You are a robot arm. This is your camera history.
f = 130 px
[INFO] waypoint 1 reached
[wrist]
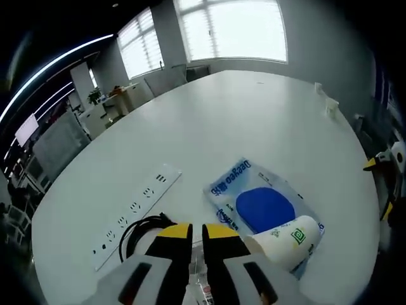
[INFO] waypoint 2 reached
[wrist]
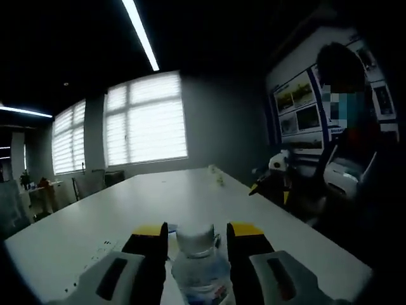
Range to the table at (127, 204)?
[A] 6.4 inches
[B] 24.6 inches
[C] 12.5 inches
B
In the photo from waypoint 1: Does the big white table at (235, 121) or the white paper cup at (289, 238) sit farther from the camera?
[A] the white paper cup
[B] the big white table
B
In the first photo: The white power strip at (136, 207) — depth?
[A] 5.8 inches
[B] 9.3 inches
B
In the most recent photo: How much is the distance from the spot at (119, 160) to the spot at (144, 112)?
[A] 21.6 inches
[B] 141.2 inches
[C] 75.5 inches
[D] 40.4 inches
D
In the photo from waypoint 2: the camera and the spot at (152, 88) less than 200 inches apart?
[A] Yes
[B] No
A
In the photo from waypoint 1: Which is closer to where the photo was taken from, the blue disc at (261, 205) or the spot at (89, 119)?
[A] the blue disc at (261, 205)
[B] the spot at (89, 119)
A
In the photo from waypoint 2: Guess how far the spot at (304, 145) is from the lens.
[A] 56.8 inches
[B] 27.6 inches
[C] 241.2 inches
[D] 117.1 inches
A
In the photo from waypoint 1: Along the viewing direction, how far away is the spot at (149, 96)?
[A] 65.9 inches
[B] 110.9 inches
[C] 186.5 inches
B
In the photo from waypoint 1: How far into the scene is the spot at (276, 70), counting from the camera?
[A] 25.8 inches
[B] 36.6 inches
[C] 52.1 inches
C
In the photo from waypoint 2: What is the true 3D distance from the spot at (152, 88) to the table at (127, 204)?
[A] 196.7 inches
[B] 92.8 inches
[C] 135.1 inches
B
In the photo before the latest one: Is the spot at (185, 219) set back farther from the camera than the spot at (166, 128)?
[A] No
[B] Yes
A
